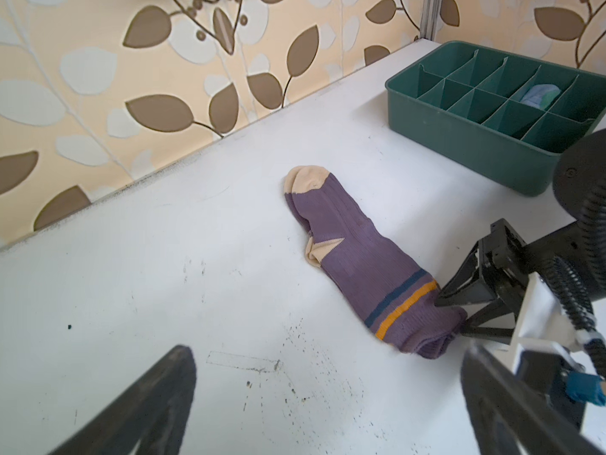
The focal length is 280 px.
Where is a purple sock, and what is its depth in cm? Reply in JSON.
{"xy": [362, 254], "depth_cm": 38.3}
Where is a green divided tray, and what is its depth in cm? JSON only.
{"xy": [451, 130], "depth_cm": 45.2}
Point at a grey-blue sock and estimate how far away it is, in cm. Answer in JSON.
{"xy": [540, 92], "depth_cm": 48.4}
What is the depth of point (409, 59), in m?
0.756
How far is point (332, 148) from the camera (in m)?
0.549
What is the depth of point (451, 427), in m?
0.264
